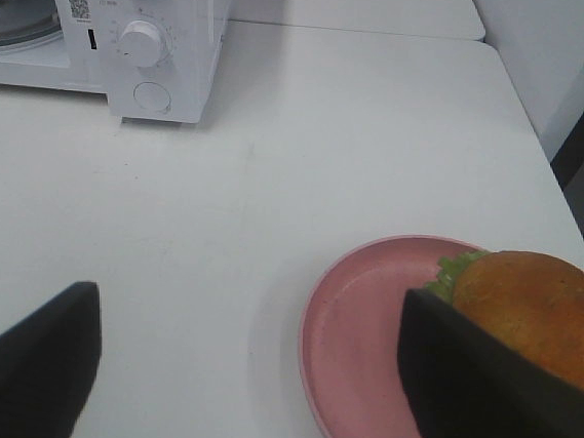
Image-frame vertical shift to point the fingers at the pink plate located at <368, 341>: Down.
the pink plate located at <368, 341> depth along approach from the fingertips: 21 cm.
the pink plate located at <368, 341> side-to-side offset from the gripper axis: Right by 9 cm.
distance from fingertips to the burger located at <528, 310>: 23 cm.
